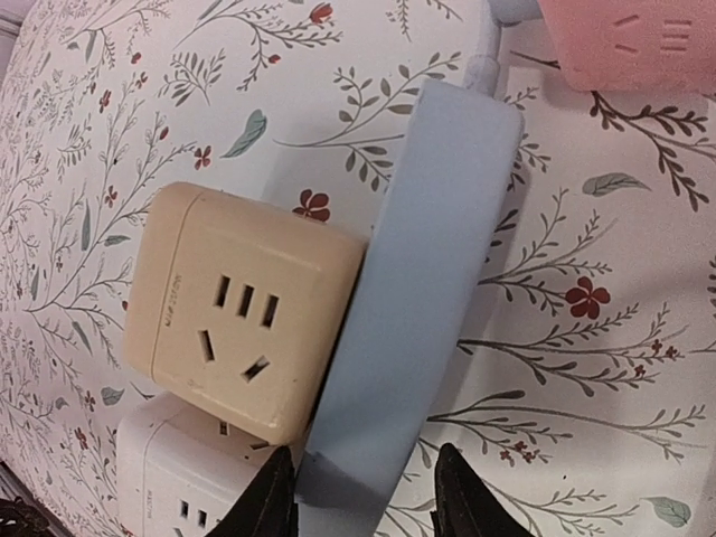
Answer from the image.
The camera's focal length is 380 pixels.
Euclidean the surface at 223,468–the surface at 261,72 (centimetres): 16.1
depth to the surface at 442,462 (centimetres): 8.2
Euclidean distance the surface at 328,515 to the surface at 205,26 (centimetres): 23.5
